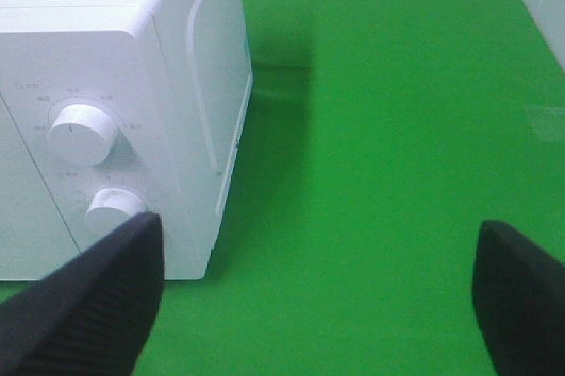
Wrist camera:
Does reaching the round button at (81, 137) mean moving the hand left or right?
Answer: left
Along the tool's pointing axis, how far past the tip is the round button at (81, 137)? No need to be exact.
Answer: 19 cm
